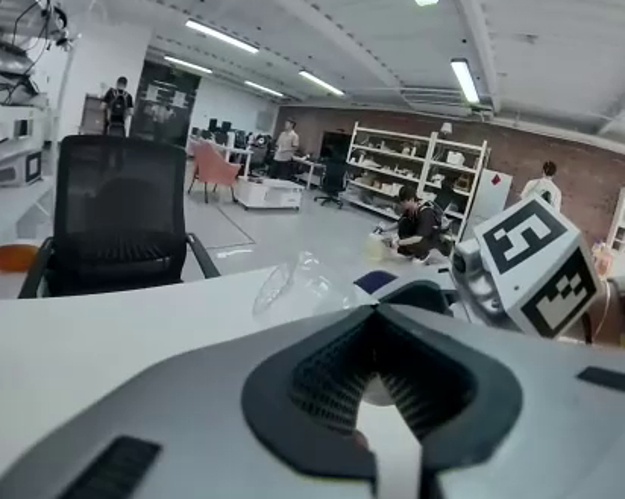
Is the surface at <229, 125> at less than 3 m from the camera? no
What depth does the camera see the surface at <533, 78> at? Roughly 1.58 m from the viewpoint.
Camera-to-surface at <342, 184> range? The depth is 4.84 m.
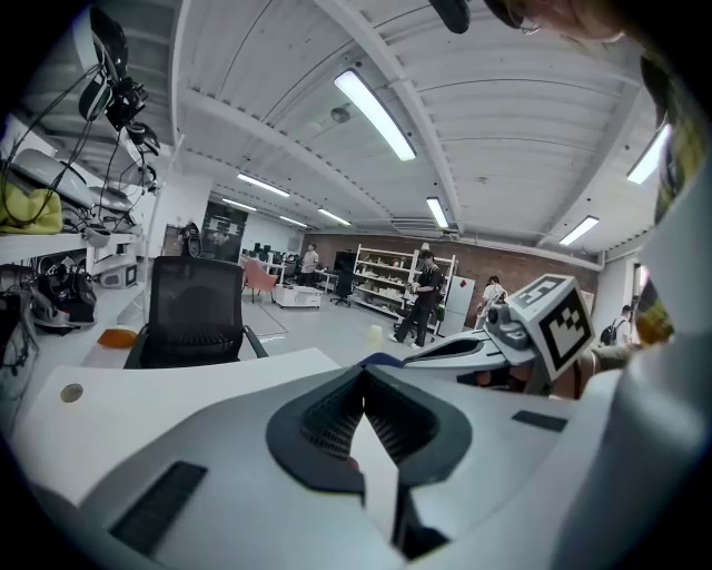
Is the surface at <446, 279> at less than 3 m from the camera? no
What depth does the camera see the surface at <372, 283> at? Roughly 5.12 m from the viewpoint.
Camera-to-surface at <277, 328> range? The depth is 2.35 m.
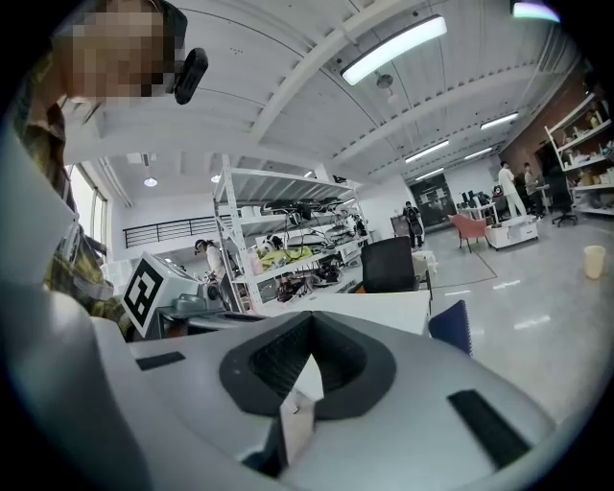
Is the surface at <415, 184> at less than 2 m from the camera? no
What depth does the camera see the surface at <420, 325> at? Roughly 0.37 m from the viewpoint.
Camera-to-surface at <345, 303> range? The depth is 0.77 m.
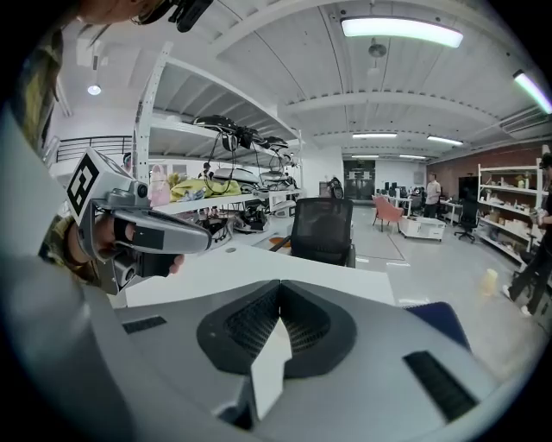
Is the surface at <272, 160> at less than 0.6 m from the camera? no
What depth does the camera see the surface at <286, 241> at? Roughly 1.08 m from the viewpoint.
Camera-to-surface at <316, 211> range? The depth is 1.07 m.
